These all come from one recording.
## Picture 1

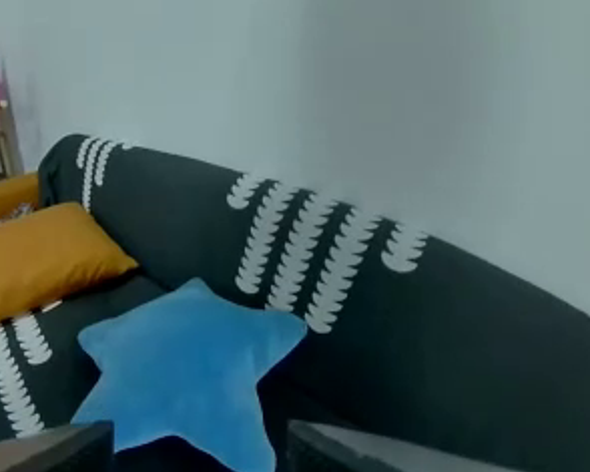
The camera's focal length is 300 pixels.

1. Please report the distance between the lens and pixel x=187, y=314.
35.6 cm.
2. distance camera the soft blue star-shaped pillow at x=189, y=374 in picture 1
29.9 cm.
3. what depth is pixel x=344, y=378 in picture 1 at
41.8 cm.
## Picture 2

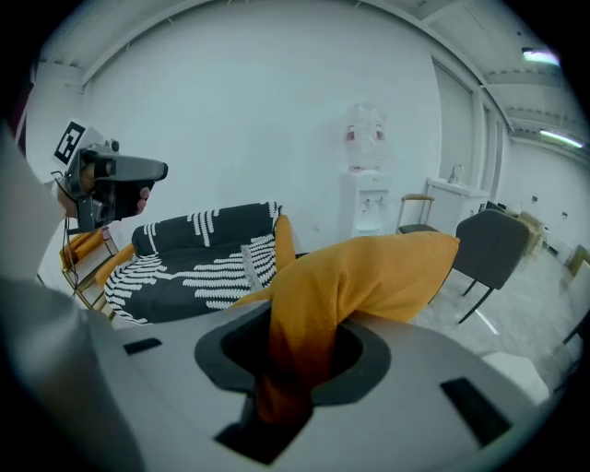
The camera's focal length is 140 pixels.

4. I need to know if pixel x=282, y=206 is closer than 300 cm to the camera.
Yes.
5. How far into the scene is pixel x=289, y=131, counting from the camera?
86.2 cm.
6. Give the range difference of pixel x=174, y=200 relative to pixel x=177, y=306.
38.0 cm.
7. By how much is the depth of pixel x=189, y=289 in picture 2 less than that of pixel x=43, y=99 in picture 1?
24.1 cm.
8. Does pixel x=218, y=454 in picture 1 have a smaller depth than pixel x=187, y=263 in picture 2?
Yes.
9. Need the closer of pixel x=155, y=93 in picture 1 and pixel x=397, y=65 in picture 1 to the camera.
Pixel x=397, y=65 in picture 1.
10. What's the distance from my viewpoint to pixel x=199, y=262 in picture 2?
84.6 cm.
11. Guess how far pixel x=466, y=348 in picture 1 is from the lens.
35.2 cm.
